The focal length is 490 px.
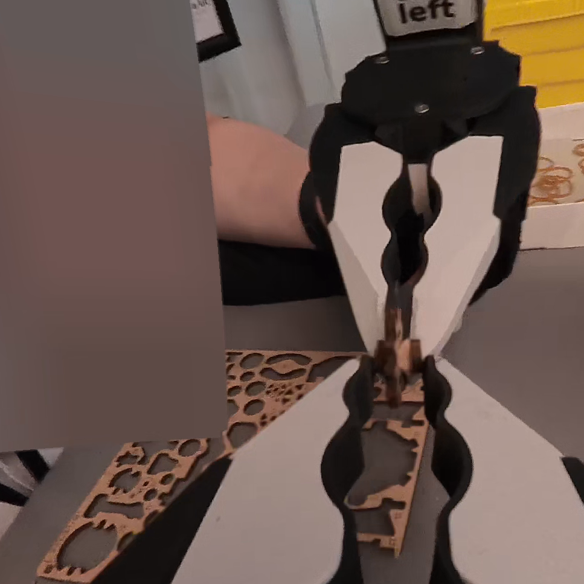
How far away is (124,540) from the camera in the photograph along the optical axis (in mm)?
251

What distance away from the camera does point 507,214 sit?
0.545 ft

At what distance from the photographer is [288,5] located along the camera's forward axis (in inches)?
111.22

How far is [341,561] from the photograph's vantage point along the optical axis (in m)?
0.067

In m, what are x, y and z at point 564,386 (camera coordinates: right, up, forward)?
(0.151, -0.051, 0.239)

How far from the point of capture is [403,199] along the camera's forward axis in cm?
19.7

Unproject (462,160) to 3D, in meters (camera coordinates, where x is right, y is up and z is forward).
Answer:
(0.066, 0.047, 0.186)

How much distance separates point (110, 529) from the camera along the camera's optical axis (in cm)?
26.0

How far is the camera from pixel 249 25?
287.0 cm

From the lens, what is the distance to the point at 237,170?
1.314 feet

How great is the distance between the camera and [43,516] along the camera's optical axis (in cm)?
28.4

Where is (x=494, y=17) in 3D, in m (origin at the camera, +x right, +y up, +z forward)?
(0.243, 0.306, 0.607)
